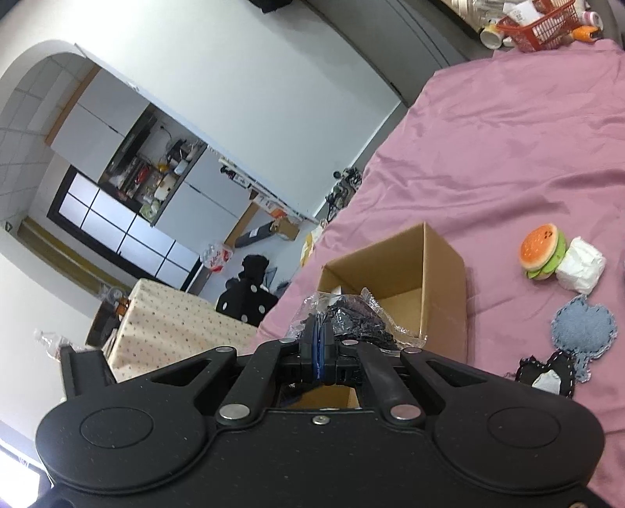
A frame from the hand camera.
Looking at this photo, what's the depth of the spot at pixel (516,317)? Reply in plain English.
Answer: Maybe 21.9 centimeters.
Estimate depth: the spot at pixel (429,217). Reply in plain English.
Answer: It's roughly 37.0 centimeters from the lens.
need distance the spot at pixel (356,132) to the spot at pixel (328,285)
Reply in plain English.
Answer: Looks like 132.7 centimeters.
